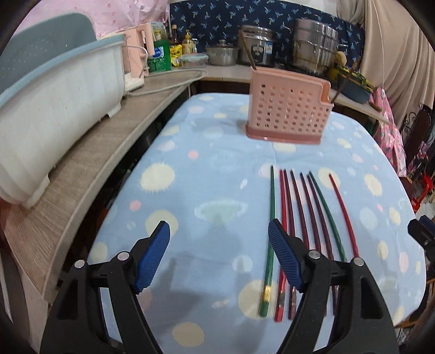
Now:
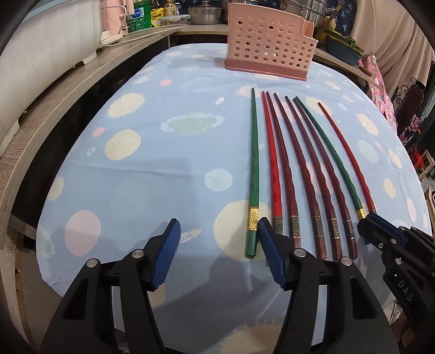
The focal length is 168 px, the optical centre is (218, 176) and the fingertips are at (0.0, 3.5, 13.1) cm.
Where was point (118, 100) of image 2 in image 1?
[149, 169]
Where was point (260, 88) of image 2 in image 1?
[279, 164]
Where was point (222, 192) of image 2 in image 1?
[245, 273]
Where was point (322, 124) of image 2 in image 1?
[330, 200]
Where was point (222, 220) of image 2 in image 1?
[245, 293]
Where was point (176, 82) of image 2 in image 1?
[203, 155]
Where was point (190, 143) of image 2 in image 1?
[220, 232]
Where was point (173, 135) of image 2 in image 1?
[206, 223]
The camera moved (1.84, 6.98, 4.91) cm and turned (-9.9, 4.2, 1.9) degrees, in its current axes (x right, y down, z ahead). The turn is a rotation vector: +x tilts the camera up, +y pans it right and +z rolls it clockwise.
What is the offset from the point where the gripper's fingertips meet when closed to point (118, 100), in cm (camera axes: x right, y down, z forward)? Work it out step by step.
Same point in image 1: (149, 169)
Lens distortion: too large to triangulate
Depth: about 22.1 cm
Right of the camera: about -16.4 cm
Down from the camera: about -12.6 cm
From the fingertips = (right, down, depth) - fingertips = (-16.4, -12.6, 22.1) - (0.0, 3.5, 13.1) = (-16.4, -16.1, 9.0) cm
Between the fingers? no
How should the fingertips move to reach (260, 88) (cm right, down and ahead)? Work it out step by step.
Same point in image 1: (279, 164)
Lens distortion: too large to triangulate
Depth: about 24.4 cm
Right of the camera: about 7.1 cm
Down from the camera: about -14.7 cm
From the fingertips = (right, down, depth) - fingertips = (7.1, -14.7, 24.4) - (0.0, 3.5, 13.1) = (7.1, -18.2, 11.3) cm
Between the fingers? no
